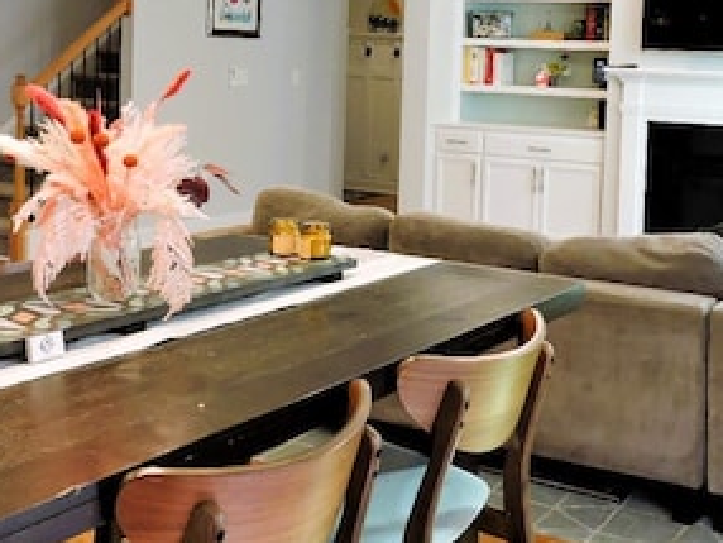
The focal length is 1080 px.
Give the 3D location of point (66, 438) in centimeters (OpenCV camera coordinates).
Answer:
(-39, 22, 150)

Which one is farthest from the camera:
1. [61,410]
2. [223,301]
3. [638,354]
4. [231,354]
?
[638,354]

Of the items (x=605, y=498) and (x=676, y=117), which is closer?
(x=605, y=498)

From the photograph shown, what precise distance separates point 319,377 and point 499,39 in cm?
612

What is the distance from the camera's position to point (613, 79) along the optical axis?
666 cm

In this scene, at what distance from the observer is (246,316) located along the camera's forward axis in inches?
85.7

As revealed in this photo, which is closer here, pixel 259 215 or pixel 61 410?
pixel 61 410

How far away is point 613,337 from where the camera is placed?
3267 millimetres

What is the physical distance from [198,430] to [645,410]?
2067 millimetres

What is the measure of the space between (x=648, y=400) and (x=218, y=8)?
16.9 ft

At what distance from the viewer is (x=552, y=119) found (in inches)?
301

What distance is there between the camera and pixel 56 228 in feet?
6.37

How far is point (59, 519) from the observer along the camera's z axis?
4.34ft

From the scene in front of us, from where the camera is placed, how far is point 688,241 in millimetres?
3259

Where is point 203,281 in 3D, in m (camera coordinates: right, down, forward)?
(-0.33, 0.02, 2.34)

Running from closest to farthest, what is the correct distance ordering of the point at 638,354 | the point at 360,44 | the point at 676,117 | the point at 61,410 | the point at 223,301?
the point at 61,410, the point at 223,301, the point at 638,354, the point at 676,117, the point at 360,44

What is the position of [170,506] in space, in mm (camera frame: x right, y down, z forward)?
(-216, 265, 1293)

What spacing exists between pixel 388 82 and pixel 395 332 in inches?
312

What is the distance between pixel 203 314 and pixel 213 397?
53 centimetres

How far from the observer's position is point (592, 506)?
11.4 ft

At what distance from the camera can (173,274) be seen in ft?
6.65

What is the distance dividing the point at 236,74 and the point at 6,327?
600 cm

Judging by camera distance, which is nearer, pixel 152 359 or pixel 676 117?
pixel 152 359
